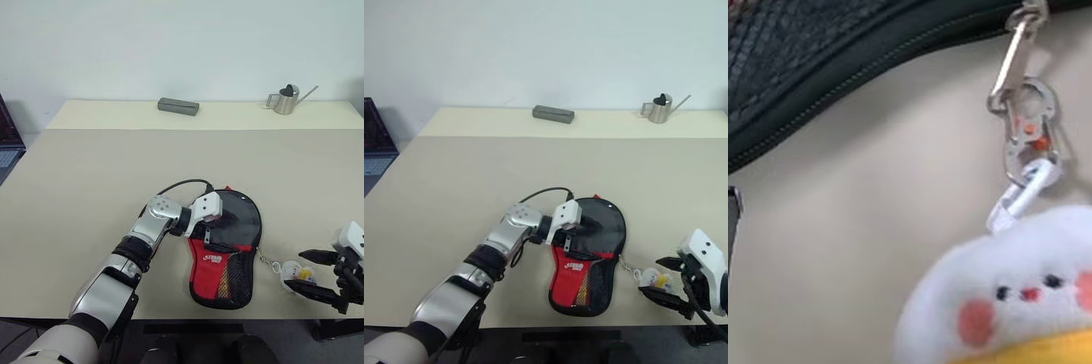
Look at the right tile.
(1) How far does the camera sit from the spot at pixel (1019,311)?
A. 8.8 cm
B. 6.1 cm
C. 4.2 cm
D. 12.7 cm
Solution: D
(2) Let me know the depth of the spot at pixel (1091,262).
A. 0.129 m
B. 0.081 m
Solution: A
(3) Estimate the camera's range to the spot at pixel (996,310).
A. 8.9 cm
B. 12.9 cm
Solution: B
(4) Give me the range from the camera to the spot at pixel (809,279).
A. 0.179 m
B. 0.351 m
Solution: A
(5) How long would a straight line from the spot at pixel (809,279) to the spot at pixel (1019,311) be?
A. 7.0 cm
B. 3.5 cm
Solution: A
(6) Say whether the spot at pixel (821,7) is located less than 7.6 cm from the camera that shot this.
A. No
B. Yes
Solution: A
